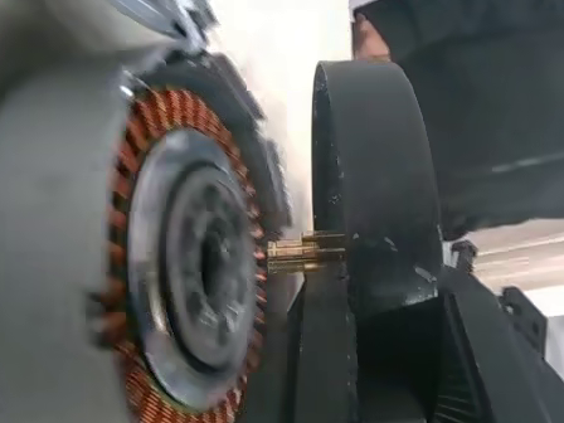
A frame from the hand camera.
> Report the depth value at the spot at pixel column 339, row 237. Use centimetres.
About 9 centimeters.
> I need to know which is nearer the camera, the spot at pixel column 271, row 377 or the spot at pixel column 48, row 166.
The spot at pixel column 271, row 377.
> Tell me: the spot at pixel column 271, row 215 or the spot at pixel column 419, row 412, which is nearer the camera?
The spot at pixel column 419, row 412.
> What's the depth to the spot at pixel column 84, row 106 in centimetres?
About 9 centimeters.
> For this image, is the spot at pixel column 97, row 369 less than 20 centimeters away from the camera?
Yes.
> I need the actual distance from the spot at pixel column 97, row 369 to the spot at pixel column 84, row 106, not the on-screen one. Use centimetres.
About 4 centimeters.
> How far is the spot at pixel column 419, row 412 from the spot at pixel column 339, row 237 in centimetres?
About 3 centimeters.
